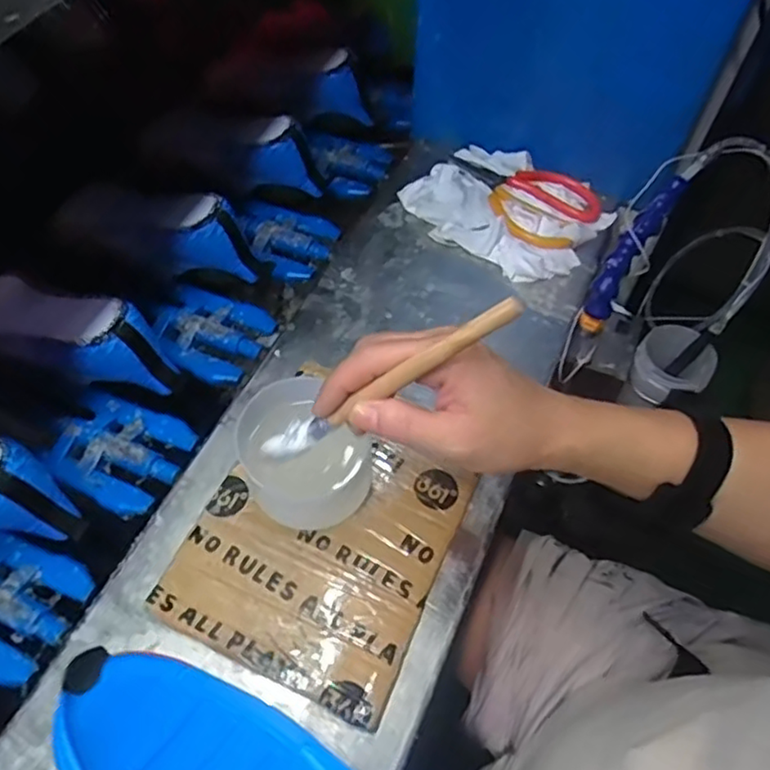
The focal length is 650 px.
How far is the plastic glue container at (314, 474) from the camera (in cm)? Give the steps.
Edges: (304, 375), (304, 530)
Actual size across the line of sight: about 11.3 cm
Size in pixels = 530 - 375 = 155 px
Distance from the camera = focal length * actual size / size in pixels = 650 * 11.3 / 155 = 47.4 cm
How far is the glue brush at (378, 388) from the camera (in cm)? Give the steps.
Edges: (266, 457), (523, 305)
Actual size across the line of sight: about 15.9 cm
Size in pixels = sqrt((523 - 266)^2 + (457 - 305)^2) = 299 px
Distance from the camera = focal length * actual size / size in pixels = 650 * 15.9 / 299 = 34.6 cm
